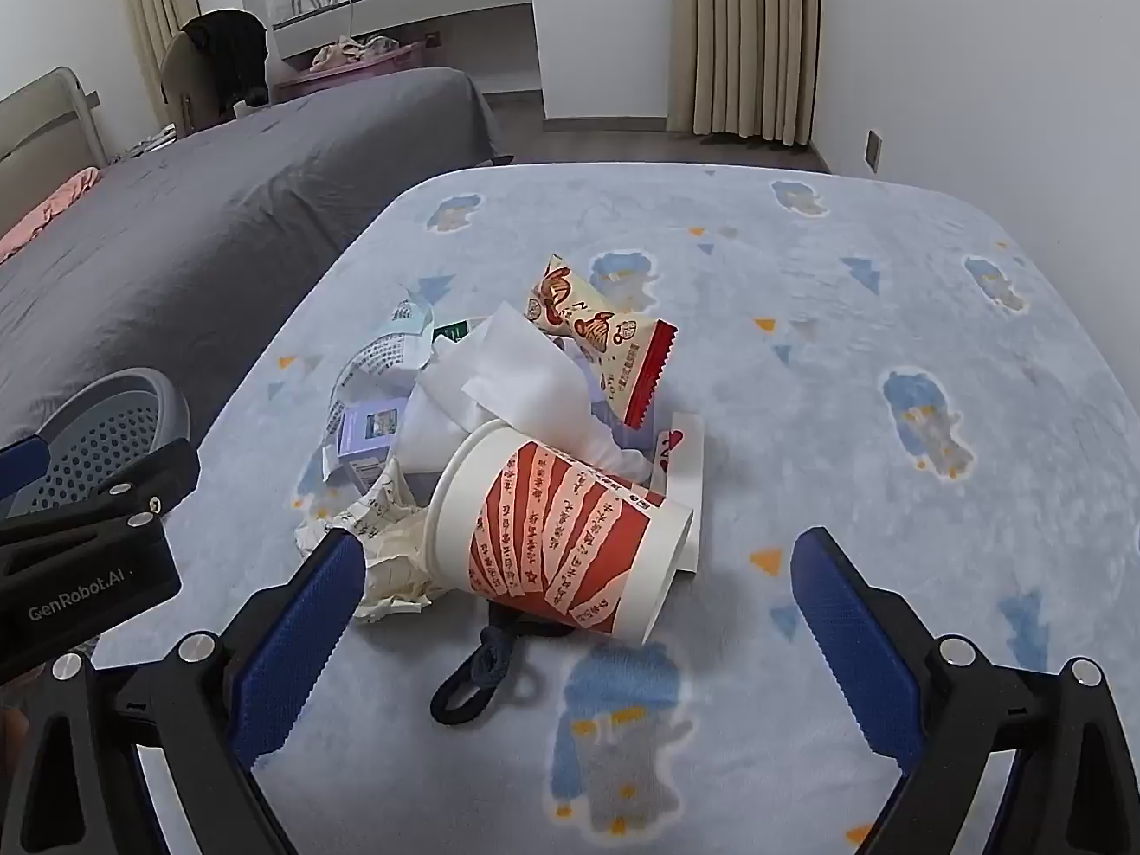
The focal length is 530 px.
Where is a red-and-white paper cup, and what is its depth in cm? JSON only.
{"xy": [530, 530], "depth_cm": 16.9}
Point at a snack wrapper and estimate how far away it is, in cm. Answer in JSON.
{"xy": [630, 346], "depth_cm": 21.3}
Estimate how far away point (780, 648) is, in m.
0.19
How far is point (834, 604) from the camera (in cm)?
8.9
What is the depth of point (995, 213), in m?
0.60
